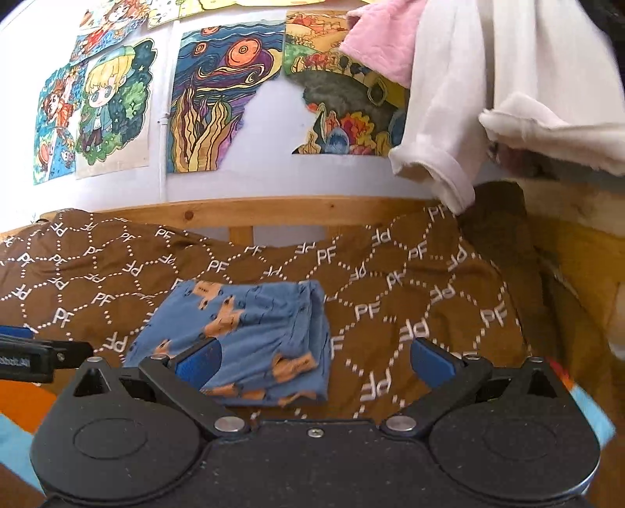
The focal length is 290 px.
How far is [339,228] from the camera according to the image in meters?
0.558

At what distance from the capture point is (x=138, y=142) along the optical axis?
1.834 ft

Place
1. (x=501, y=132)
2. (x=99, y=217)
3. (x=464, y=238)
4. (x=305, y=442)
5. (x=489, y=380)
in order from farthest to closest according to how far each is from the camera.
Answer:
1. (x=99, y=217)
2. (x=464, y=238)
3. (x=501, y=132)
4. (x=489, y=380)
5. (x=305, y=442)

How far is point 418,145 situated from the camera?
0.954 ft

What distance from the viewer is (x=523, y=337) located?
23.6 cm

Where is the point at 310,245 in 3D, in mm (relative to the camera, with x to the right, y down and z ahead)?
(-10, -42, 539)

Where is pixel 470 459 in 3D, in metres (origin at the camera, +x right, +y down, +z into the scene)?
(0.029, 0.036, 0.040)

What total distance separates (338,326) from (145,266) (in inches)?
14.14

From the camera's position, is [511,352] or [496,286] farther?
[496,286]

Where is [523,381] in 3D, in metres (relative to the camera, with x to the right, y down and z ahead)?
(0.061, 0.033, 0.065)

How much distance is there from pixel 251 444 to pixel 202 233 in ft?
1.855

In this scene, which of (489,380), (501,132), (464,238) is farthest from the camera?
(464,238)

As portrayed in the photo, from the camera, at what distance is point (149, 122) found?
0.547m

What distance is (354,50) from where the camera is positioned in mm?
378

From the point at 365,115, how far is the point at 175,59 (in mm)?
481

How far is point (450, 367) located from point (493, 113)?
243 millimetres

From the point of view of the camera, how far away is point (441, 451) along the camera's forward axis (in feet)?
0.144

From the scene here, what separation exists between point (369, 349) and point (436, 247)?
0.184m

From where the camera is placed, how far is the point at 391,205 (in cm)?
54.6

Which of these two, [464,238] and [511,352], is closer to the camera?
[511,352]

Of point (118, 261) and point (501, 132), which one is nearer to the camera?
point (501, 132)

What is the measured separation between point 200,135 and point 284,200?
26.0cm

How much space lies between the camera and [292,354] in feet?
0.883
